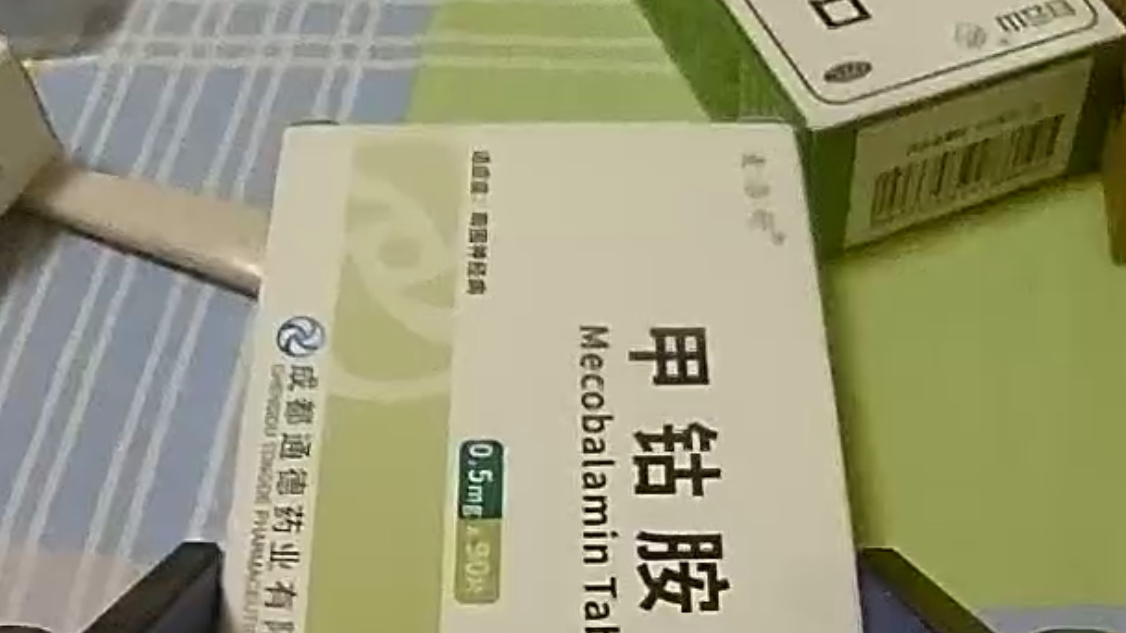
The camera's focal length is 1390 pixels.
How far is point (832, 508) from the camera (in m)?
0.136
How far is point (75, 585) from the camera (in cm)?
17.9
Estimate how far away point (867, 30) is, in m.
0.192
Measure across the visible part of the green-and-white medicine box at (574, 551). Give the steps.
Real span ≈ 6.2 cm
Edges: (231, 540), (855, 561)
Apparent span = √((855 - 231)² + (561 - 540)²) = 624 px
